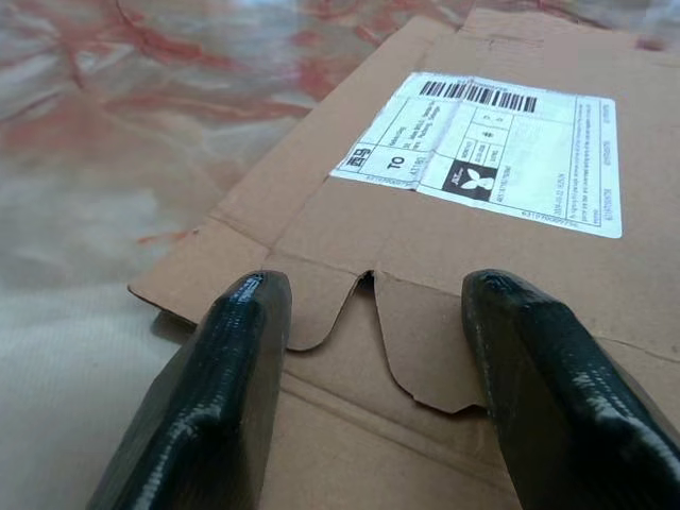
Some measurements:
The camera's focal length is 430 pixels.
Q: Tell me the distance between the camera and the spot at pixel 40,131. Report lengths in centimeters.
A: 17.6
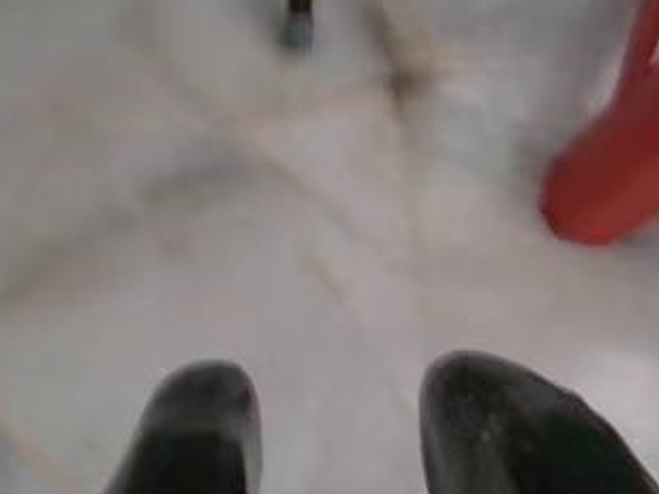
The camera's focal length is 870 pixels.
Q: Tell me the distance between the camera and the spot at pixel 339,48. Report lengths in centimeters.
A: 75.4
